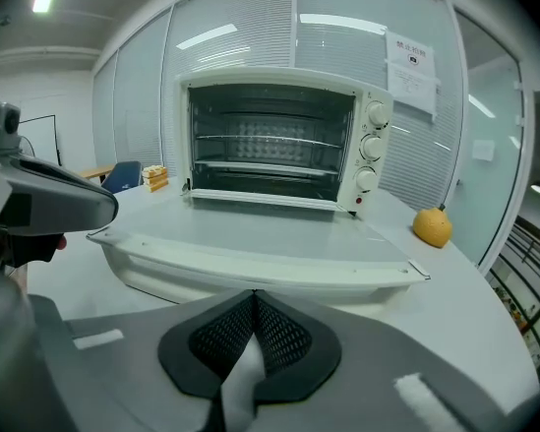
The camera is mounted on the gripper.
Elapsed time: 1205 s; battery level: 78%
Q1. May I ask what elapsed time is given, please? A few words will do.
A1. 1205 seconds

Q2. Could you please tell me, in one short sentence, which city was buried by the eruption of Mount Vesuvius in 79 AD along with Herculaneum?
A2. Pompeii was buried by the eruption along with Herculaneum.

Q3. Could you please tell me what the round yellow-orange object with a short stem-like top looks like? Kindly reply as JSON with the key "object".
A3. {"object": "pumpkin or gourd"}

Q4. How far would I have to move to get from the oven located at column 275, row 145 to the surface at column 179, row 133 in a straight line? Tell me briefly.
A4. Roughly 30.6 centimeters.

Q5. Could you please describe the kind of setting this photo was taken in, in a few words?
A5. An indoor room with glass partitions

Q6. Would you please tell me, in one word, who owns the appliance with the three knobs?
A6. Unknown

